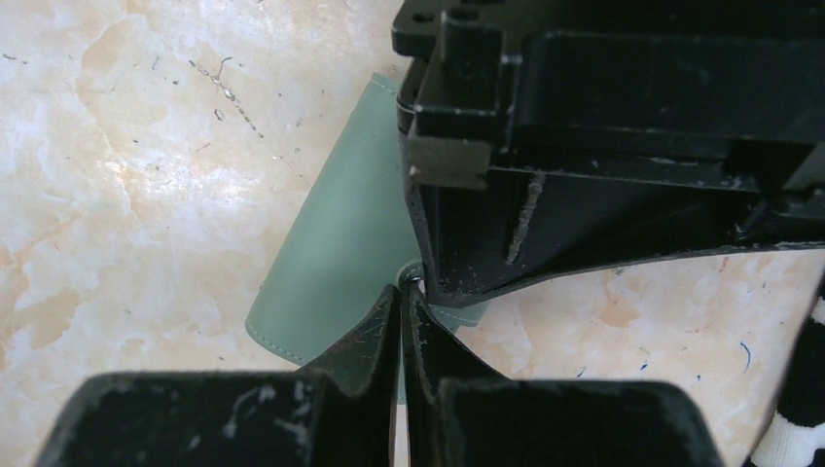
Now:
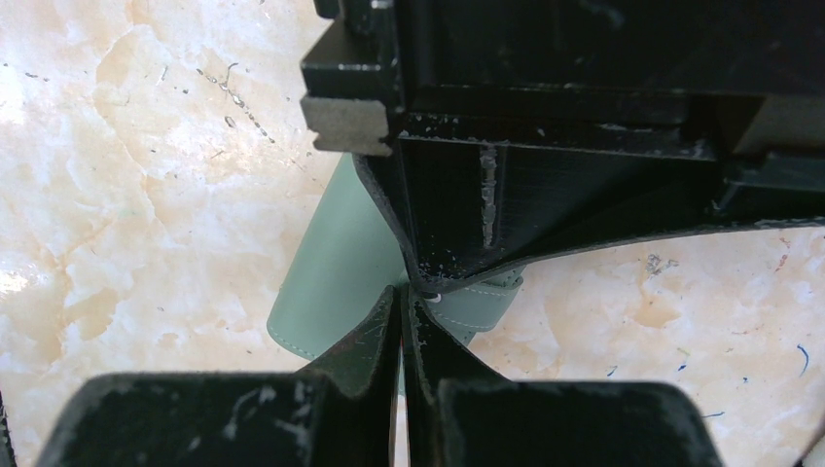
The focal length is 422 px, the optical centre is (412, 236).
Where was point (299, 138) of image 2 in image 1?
[287, 134]
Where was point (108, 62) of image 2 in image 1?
[96, 49]
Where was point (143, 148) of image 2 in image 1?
[125, 138]
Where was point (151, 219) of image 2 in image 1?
[126, 213]
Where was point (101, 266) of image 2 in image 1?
[64, 263]
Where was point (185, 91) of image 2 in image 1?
[175, 82]
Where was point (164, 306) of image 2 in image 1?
[132, 309]
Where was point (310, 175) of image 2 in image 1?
[297, 171]
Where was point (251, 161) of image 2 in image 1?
[238, 155]
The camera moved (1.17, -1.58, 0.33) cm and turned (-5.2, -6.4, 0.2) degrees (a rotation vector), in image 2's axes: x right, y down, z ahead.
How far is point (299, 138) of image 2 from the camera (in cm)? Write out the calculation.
Match in image 1: (287, 134)
Lens distortion: small
Corrected for the turn = (287, 134) rotated by (5.2, 6.4, -0.2) degrees = (334, 96)
Parallax in y = 96 - 138 = -42 px
Pixels from centre = 96 - 236 = -140 px
Depth = (focal length * move down - pixels from centre * move ahead) / parallax = (422 * (-1.58) - (-140) * 0.33) / (-42) = (-666.76 - (-46.2)) / (-42) = -620.56 / (-42) = 14.8 cm
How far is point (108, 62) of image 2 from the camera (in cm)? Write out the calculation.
Match in image 1: (96, 49)
Lens distortion: small
Corrected for the turn = (96, 49) rotated by (5.2, 6.4, -0.2) degrees = (152, 18)
Parallax in x = 152 - 108 = 44 px
Pixels from centre = 152 - 412 = -260 px
Depth = (focal length * move right - pixels from centre * move ahead) / parallax = (422 * 1.17 - (-260) * 0.33) / 44 = (493.74 - (-85.8)) / 44 = 579.54 / 44 = 13.2 cm
